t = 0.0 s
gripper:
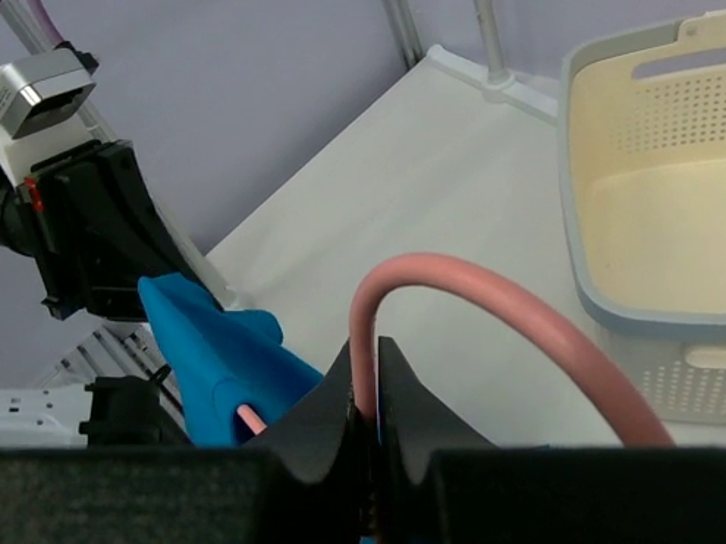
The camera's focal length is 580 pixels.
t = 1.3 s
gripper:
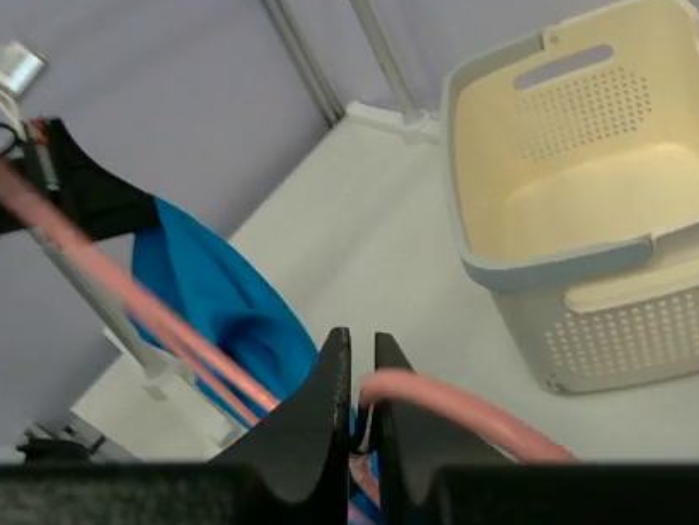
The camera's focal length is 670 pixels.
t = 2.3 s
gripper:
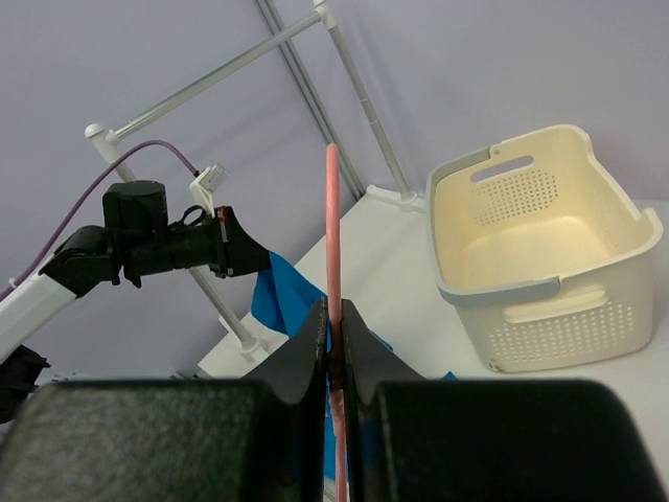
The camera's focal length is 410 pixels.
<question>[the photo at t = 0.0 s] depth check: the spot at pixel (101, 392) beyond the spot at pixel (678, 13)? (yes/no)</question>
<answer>No.</answer>
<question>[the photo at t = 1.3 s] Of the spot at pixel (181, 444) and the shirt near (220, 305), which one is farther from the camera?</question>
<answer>That would be the spot at pixel (181, 444).</answer>
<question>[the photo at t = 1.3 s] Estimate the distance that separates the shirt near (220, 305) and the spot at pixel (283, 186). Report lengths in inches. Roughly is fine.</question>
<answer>Roughly 26 inches in a straight line.</answer>
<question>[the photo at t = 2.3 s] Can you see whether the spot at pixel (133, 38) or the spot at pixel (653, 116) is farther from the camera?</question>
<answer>It's the spot at pixel (133, 38).</answer>
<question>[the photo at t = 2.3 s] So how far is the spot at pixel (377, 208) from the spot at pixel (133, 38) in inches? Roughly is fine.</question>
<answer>Estimated: 28 inches.</answer>
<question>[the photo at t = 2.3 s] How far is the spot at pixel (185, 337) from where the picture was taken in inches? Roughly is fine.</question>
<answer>Roughly 39 inches.</answer>
